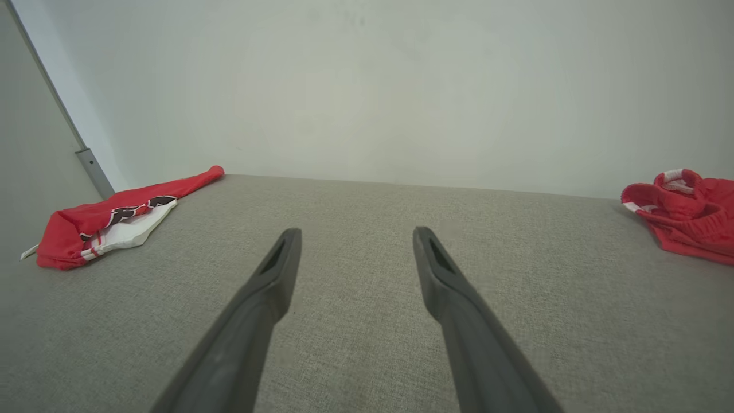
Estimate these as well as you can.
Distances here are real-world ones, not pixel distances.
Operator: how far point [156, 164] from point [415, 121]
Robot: 0.82 metres.
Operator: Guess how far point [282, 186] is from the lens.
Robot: 0.46 metres.
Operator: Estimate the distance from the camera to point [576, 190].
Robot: 0.48 metres.
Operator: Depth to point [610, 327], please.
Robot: 0.18 metres.
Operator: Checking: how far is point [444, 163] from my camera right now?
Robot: 0.54 metres.
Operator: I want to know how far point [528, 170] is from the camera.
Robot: 0.50 metres.
